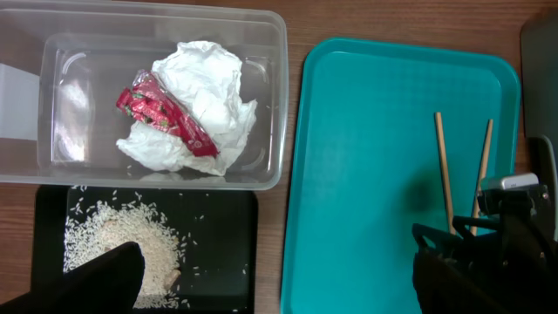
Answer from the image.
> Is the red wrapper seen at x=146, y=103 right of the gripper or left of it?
Left.
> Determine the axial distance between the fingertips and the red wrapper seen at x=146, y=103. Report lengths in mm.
~269 millimeters.
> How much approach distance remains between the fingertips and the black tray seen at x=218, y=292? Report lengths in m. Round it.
~0.19 meters.
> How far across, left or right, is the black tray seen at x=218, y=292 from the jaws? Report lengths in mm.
Left by 83 millimeters.
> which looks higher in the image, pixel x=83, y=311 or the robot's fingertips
The robot's fingertips.
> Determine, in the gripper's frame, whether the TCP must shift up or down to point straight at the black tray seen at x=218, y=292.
Down.
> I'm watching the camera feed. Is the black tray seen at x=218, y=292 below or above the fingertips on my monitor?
Below.
